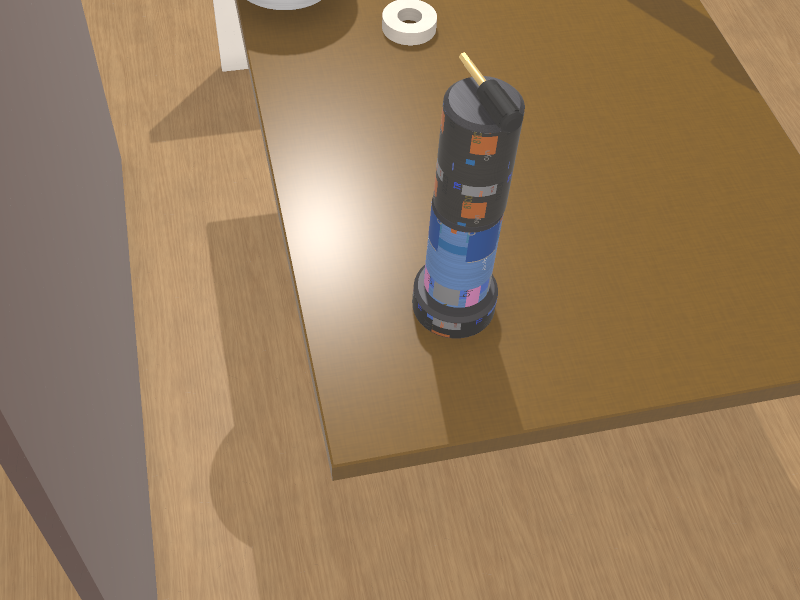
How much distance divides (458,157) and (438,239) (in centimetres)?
11.4

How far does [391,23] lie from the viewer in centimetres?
125.8

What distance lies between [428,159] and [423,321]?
0.785 feet

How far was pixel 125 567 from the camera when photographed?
117.6cm

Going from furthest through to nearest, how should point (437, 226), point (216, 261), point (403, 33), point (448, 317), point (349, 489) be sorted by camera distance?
point (216, 261) > point (349, 489) > point (403, 33) > point (448, 317) > point (437, 226)

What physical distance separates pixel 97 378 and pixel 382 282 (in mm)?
395

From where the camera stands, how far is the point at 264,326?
5.716 ft

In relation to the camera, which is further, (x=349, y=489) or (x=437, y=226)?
(x=349, y=489)

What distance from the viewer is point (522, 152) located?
115.6 cm

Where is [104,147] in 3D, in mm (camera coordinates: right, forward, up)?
(-503, 1683, 259)

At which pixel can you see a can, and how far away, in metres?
(459, 261), 0.910 metres

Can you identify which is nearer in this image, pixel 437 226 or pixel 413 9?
pixel 437 226

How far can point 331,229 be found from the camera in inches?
42.21

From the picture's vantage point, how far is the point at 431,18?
1267mm

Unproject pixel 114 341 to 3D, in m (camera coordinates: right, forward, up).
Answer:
(-0.406, 1.407, -0.059)

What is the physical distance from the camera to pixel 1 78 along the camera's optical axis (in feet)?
2.908

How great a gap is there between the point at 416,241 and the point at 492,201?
23.0 centimetres

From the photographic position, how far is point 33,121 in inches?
40.10
